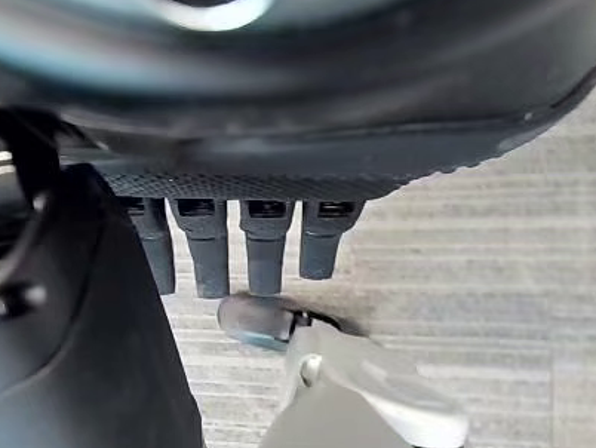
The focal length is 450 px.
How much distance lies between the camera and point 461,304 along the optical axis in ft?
2.075

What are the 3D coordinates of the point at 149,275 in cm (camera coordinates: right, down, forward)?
(-2.2, 0.8, 6.5)

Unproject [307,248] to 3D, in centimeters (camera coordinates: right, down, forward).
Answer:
(0.3, 0.9, 16.5)

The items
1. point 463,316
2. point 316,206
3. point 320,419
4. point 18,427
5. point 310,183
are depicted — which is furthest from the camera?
point 463,316

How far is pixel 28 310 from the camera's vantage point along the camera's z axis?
1.72 inches

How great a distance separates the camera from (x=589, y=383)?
61.4cm

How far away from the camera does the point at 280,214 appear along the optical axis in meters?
0.138

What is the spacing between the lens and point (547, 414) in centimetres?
61.9

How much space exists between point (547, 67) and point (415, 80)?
0.063ft

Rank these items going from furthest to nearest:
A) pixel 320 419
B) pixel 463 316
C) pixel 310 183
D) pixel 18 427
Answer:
pixel 463 316 > pixel 320 419 > pixel 310 183 > pixel 18 427

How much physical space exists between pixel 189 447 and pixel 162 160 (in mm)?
47

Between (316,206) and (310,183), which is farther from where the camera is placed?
(316,206)

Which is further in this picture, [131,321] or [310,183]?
[310,183]

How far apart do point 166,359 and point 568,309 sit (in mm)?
673

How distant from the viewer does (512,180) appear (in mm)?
631

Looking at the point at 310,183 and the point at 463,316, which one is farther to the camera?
the point at 463,316

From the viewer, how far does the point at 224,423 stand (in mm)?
681

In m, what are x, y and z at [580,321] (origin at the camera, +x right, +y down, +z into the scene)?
(0.368, 0.128, 0.617)

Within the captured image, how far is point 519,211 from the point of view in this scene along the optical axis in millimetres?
628

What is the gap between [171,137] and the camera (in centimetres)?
6.0

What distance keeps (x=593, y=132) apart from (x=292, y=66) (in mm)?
695

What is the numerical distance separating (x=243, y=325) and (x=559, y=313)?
1.392 feet

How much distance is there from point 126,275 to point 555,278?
0.671m
